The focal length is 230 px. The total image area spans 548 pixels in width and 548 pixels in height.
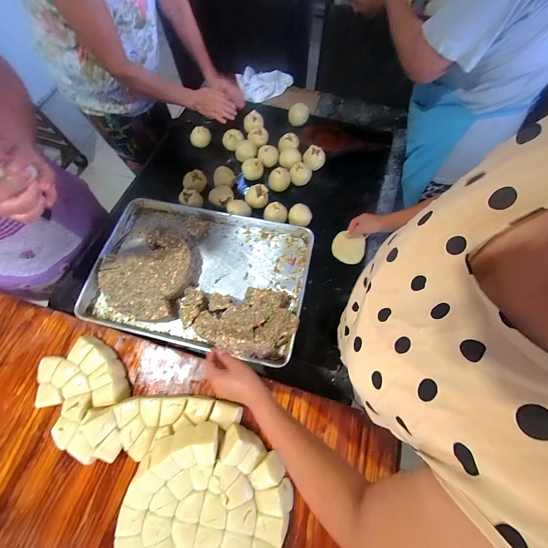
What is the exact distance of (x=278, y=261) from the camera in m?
0.71

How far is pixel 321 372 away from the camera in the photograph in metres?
0.62

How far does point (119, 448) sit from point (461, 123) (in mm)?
1182

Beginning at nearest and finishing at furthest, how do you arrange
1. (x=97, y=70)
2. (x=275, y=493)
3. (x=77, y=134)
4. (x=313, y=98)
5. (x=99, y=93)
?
(x=275, y=493), (x=97, y=70), (x=99, y=93), (x=313, y=98), (x=77, y=134)

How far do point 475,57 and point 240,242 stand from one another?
723 millimetres

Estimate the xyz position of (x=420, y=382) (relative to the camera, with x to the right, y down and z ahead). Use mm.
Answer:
(133, 99, 213)

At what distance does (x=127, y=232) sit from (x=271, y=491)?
2.578ft

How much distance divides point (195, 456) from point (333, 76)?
4.462 ft

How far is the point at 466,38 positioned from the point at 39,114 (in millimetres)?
2127

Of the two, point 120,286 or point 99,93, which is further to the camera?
point 99,93

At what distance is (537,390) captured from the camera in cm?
14.6

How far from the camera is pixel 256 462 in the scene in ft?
1.60

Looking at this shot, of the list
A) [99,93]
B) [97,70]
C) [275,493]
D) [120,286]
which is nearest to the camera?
[275,493]

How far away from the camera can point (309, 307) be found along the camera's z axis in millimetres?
671

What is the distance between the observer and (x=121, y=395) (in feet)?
1.80

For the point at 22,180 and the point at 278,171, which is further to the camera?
the point at 278,171

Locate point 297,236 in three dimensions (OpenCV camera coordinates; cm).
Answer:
(7.4, -11.8, 73.8)

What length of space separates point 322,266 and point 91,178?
6.852ft

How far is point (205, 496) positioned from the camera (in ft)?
1.53

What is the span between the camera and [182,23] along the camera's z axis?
878mm

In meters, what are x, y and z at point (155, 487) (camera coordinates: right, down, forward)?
(-0.239, 0.430, 0.471)

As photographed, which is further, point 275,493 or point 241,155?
point 241,155

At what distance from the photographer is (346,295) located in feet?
2.22
